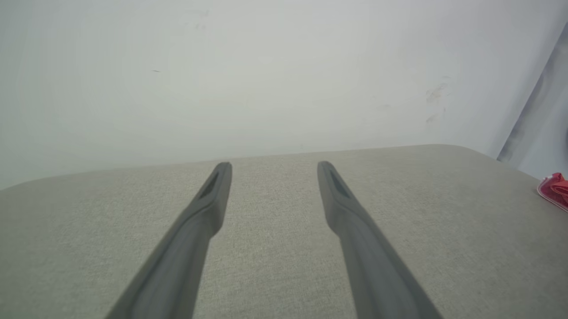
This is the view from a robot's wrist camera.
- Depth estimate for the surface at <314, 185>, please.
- About 37.1 centimeters.
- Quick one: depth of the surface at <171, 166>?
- About 44.0 centimeters.
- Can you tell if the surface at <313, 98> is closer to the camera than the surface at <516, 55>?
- Yep.
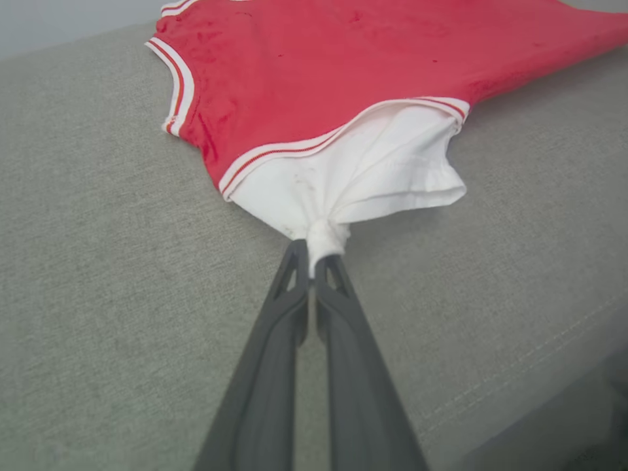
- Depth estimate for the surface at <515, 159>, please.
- About 22.5 centimeters.
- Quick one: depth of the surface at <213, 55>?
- About 29.0 centimeters.
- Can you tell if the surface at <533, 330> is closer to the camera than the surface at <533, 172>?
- Yep.
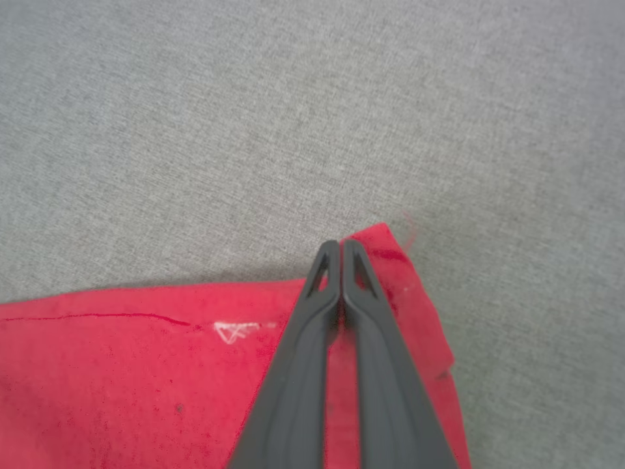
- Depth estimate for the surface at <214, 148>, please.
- About 15.8 centimeters.
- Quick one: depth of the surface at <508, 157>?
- About 13.9 centimeters.
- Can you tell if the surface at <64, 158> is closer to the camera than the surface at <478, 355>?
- Nope.
